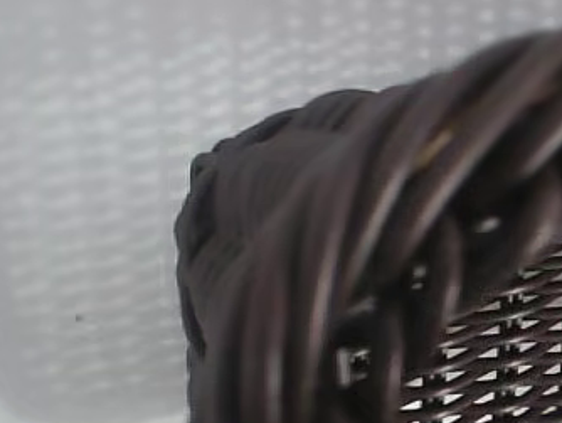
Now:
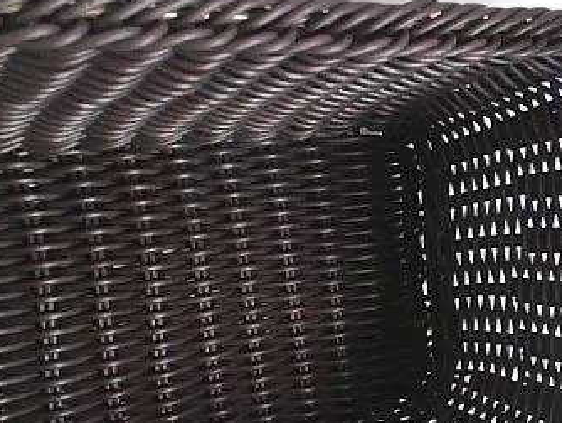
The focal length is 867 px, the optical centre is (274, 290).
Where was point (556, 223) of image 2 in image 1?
out of view
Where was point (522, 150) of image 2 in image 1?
out of view
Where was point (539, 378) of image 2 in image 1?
out of view
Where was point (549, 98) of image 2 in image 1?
out of view
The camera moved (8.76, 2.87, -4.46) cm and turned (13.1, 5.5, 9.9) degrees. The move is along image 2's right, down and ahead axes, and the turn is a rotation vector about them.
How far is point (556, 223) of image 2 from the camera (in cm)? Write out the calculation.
Match in image 1: out of view, so can't triangulate
Estimated depth ≈ 32.1 cm
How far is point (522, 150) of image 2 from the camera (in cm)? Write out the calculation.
Match in image 1: out of view, so can't triangulate
Estimated depth ≈ 32.3 cm
